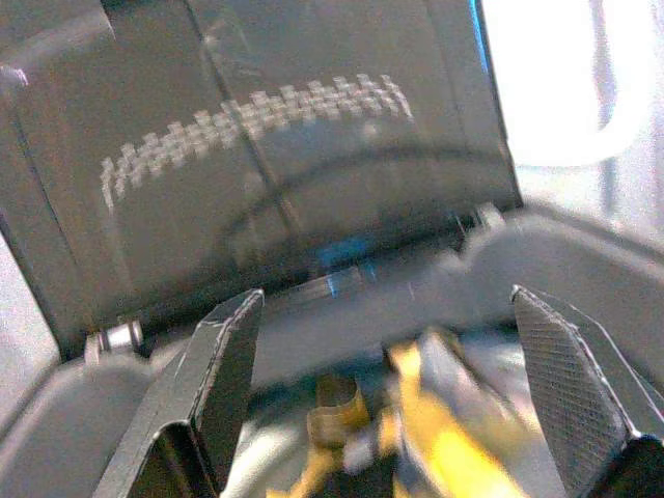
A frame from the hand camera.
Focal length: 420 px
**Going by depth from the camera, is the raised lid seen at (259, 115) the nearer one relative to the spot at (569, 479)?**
Nope

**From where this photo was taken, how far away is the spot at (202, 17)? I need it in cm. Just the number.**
32.6

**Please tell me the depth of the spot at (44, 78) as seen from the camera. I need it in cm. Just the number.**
32.6

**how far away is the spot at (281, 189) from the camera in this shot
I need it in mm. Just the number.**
378

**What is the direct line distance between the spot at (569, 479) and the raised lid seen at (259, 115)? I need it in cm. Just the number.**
33.8

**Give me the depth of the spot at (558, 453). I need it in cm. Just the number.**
8.6

